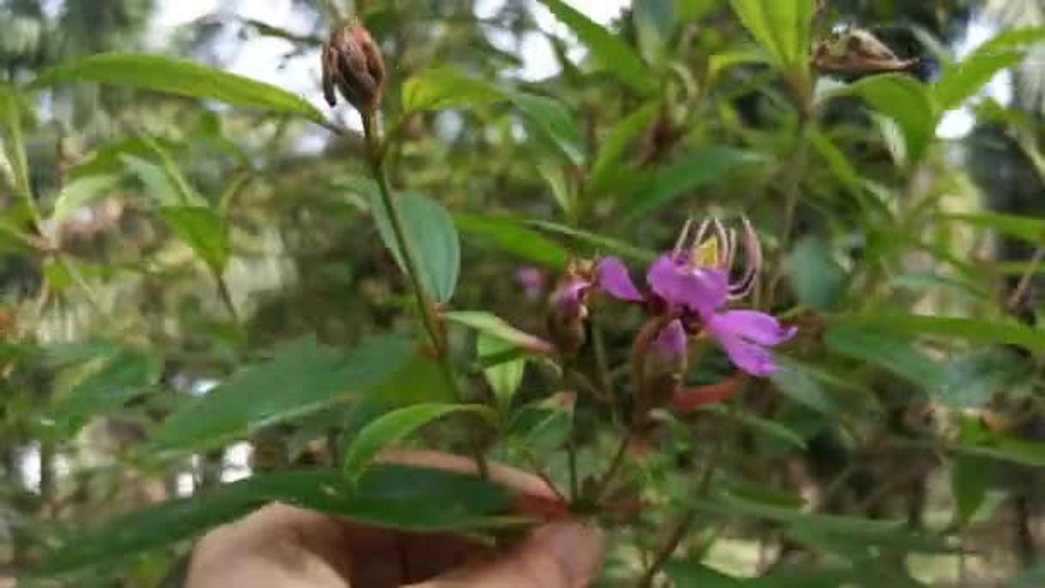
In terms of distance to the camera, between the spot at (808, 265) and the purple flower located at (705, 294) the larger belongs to the spot at (808, 265).
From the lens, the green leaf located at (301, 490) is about 40.1 centimetres away.
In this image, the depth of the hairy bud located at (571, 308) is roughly 39.9 centimetres.
